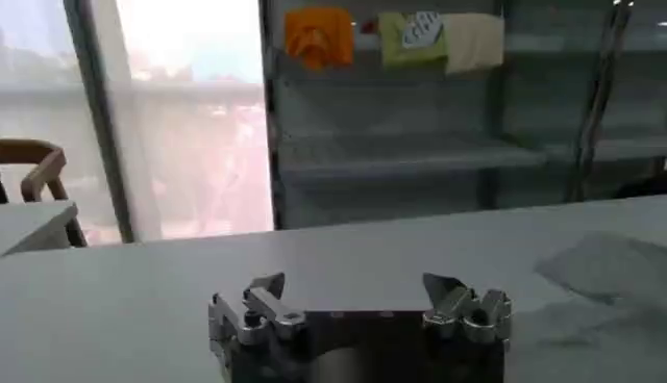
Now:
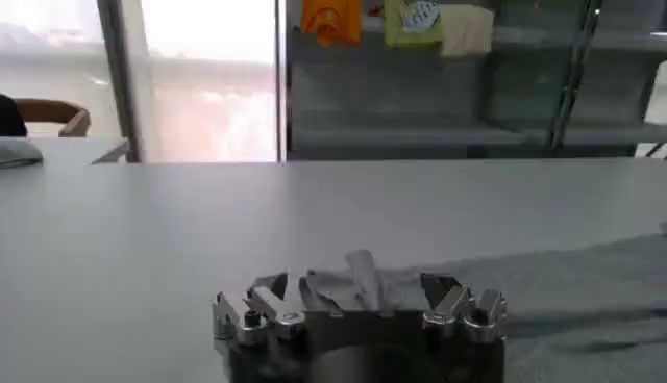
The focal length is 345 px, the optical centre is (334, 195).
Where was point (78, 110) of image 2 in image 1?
[51, 150]
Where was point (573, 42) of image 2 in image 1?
[600, 47]
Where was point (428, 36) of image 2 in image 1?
[432, 51]
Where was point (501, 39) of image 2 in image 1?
[514, 48]
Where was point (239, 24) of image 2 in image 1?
[224, 46]
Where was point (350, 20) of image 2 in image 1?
[341, 38]
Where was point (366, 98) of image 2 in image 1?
[365, 119]
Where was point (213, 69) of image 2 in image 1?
[198, 96]
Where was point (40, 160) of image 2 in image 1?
out of view
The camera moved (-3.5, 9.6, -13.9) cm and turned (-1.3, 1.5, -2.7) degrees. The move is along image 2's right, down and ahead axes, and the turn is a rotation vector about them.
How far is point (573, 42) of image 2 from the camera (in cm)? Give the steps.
Same point in image 1: (600, 47)
Lens distortion: small
Corrected for the turn = (600, 47) rotated by (1.3, -1.5, 2.7) degrees = (595, 53)
Disparity in x = 595 − 573 = 22 px
Pixels from centre = 595 − 334 = 261 px
Depth = (focal length × move right − pixels from centre × move ahead) ÷ disparity = (345 × (-3.5) − 261 × (-13.9)) ÷ 22 = (-1207.5 − (-3627.9)) ÷ 22 = 2420.4 ÷ 22 = 110.0 cm
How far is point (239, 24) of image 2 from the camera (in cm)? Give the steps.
Same point in image 1: (224, 46)
Lens distortion: small
Corrected for the turn = (224, 46) rotated by (1.3, -1.5, 2.7) degrees = (220, 30)
Disparity in x = 220 − 239 = -19 px
Pixels from centre = 220 − 334 = -114 px
Depth = (focal length × move right − pixels from centre × move ahead) ÷ disparity = (345 × (-3.5) − (-114) × (-13.9)) ÷ (-19) = (-1207.5 − 1584.6) ÷ (-19) = -2792.1 ÷ (-19) = 147.0 cm
